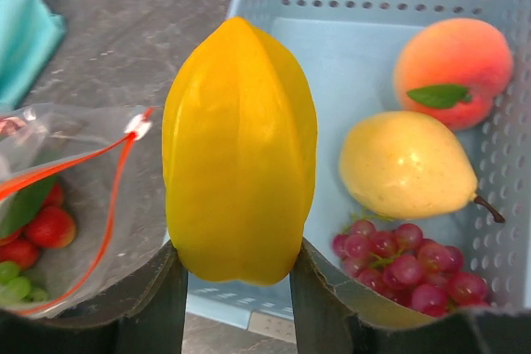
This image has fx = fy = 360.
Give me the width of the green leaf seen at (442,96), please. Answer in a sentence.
The green leaf seen at (442,96) is approximately 0.016 m in width.
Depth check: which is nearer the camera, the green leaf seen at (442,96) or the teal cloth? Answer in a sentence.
Looking at the green leaf seen at (442,96) and the teal cloth, the camera sits closer to the green leaf.
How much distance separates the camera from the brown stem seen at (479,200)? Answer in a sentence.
By my estimate, the brown stem seen at (479,200) is 0.236 m from the camera.
